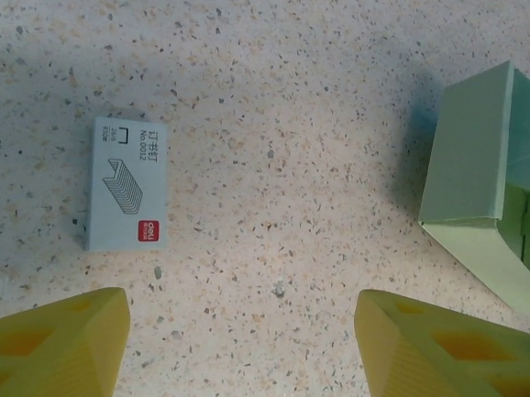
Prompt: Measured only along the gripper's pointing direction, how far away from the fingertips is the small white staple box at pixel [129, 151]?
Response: ~6.8 cm

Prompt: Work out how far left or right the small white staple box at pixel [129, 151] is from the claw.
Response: 4.7 cm left

